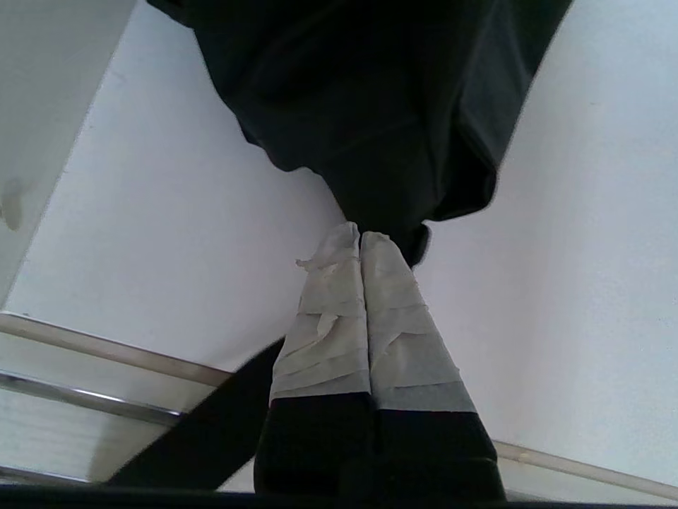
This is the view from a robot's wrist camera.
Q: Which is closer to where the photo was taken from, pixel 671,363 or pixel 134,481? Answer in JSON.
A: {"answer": "pixel 134,481"}
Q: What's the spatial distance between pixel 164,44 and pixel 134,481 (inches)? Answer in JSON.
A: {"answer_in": 9.2}
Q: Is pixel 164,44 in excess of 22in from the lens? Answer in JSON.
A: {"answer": false}
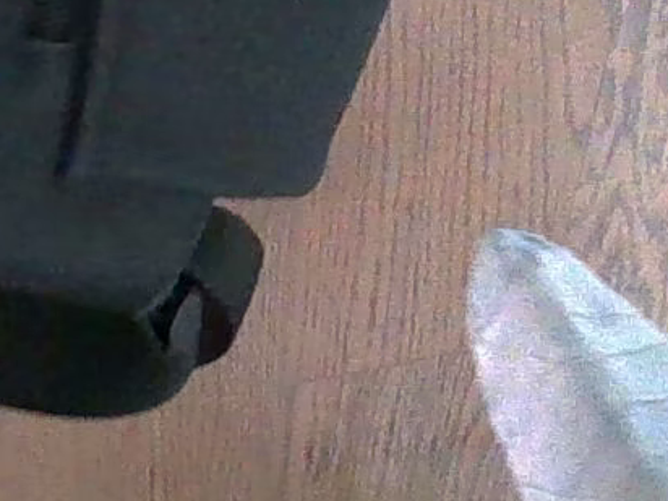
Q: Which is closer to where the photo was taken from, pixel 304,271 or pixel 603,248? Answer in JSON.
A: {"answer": "pixel 304,271"}
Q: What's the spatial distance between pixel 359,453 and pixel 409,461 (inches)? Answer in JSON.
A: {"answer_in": 1.2}
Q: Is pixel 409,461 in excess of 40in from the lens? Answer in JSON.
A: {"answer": false}
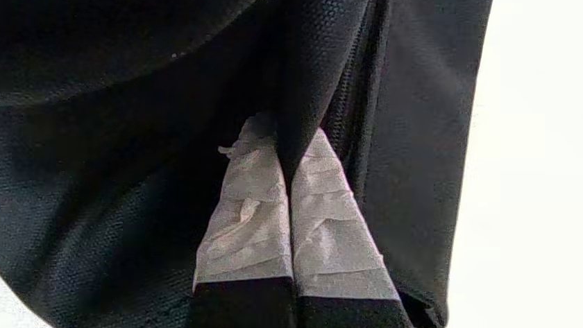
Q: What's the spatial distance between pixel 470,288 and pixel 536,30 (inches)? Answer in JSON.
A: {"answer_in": 7.0}
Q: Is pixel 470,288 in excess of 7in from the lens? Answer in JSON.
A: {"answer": true}
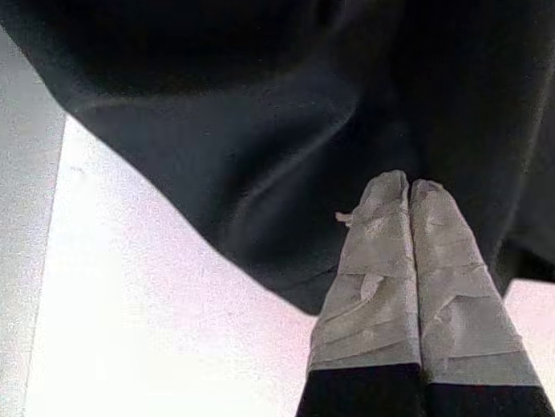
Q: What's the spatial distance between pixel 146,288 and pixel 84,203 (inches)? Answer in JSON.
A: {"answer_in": 1.8}
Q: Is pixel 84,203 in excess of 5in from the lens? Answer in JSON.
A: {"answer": true}
